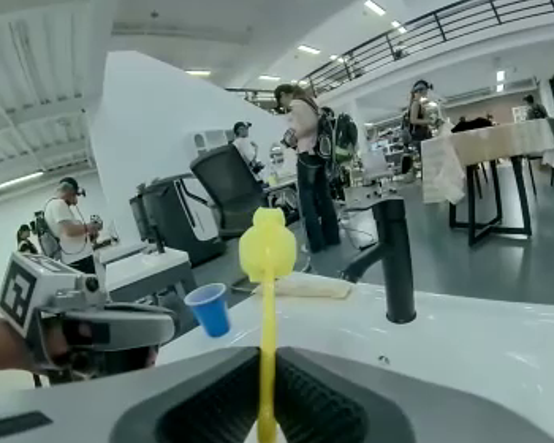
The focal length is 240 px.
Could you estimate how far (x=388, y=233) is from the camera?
292 millimetres

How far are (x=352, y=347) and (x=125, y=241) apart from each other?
9.896 ft

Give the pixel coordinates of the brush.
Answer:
(266, 306)

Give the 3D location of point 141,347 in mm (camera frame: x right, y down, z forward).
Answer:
(-118, 110, 175)

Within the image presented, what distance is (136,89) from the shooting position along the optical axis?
289.6 centimetres

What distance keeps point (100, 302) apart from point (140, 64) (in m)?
4.144

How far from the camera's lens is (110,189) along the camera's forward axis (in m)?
2.557

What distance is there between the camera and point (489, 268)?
3.769 ft

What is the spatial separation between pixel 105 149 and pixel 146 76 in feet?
4.516

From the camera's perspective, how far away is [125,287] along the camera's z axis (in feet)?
3.107

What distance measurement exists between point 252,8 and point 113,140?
10.324 ft

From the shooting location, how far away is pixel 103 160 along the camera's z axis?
2.524 m

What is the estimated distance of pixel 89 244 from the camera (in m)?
1.804

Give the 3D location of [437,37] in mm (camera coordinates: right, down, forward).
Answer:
(3275, -3759, 3668)

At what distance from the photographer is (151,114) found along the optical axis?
304.0cm

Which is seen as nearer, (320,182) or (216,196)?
(216,196)

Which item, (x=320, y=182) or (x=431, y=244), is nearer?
(x=431, y=244)

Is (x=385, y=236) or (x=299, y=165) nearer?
(x=385, y=236)
